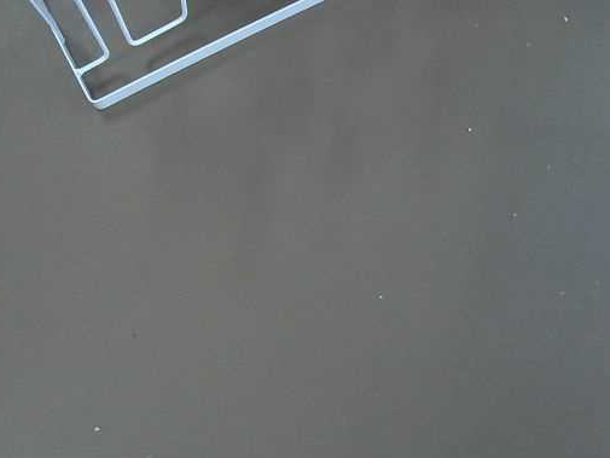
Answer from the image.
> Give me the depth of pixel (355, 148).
~38.8 centimeters.
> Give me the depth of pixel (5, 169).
~36.9 centimeters.
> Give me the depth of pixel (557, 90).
~40.3 centimeters.
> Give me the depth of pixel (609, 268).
~39.1 centimeters.
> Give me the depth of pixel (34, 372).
~35.6 centimeters.
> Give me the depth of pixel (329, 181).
~38.4 centimeters.
